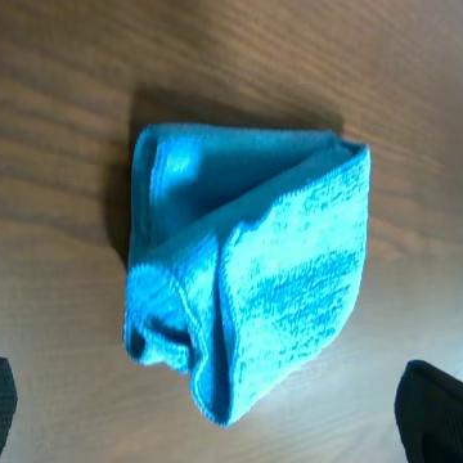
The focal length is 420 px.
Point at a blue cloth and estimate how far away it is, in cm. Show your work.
Location: (251, 197)
Edge pixels: (238, 418), (253, 130)
Size in pixels = √((253 − 238)² + (418 − 130)²) = 288 px
Physical size ≈ 13.2 cm
Depth = focal length × physical size / size in pixels = 420 × 13.2 / 288 = 19.2 cm
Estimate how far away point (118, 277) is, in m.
0.192
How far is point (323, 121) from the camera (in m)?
0.254
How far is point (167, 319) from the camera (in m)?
0.168
